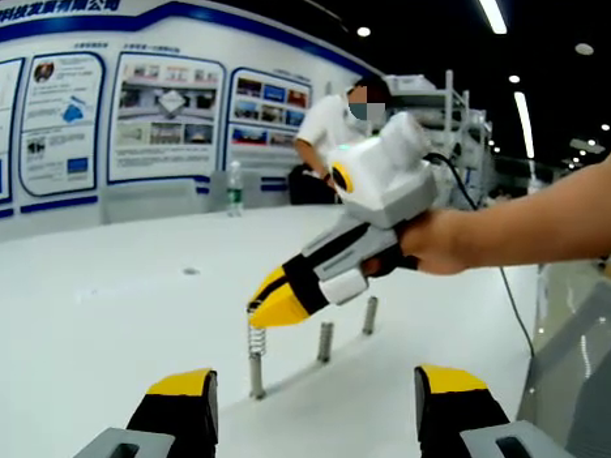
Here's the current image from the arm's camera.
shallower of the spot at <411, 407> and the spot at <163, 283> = The spot at <411, 407>
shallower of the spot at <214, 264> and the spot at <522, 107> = The spot at <214, 264>
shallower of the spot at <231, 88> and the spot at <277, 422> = The spot at <277, 422>
